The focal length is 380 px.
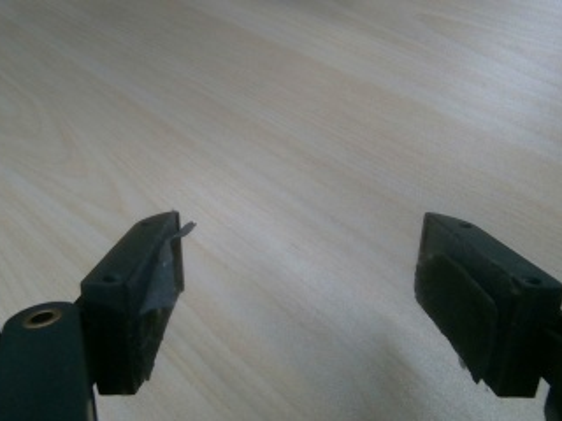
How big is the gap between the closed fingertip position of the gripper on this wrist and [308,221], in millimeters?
46

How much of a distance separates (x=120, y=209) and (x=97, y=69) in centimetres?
10.7

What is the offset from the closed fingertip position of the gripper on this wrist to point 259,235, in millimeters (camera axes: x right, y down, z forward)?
(-13, 4, 43)

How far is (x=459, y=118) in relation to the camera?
0.598ft

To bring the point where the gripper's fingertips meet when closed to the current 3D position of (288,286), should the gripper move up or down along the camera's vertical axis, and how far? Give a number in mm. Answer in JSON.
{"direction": "down", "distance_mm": 22}

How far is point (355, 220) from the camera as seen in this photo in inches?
6.19

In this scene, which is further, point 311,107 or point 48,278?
point 311,107

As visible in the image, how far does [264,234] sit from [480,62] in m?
0.15

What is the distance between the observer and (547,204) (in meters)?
0.15

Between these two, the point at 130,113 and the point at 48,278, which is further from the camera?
the point at 130,113

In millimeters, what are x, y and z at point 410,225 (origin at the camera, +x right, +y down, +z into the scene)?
(51, 6, 154)

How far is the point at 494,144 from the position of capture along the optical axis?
0.17 metres

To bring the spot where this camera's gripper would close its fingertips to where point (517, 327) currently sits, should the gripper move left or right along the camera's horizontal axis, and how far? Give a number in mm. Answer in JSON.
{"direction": "right", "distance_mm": 38}

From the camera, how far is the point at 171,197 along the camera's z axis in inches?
6.66

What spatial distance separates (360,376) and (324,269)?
39 mm

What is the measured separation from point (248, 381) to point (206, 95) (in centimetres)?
14.4

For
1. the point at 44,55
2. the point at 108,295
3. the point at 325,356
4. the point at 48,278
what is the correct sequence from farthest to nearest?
the point at 44,55 → the point at 48,278 → the point at 325,356 → the point at 108,295

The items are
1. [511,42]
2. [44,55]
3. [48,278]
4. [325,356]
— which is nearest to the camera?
[325,356]

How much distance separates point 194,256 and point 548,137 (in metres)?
0.16

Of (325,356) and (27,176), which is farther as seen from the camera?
(27,176)

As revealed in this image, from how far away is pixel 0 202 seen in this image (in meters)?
0.17

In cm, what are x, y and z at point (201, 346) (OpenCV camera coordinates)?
(-2.8, 4.8, 13.4)

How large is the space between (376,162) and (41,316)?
5.59 inches

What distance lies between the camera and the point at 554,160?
166mm

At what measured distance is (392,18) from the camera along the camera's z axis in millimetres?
226

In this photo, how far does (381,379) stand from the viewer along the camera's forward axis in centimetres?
12.6

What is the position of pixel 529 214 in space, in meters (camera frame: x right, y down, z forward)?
(0.097, 0.002, 0.153)
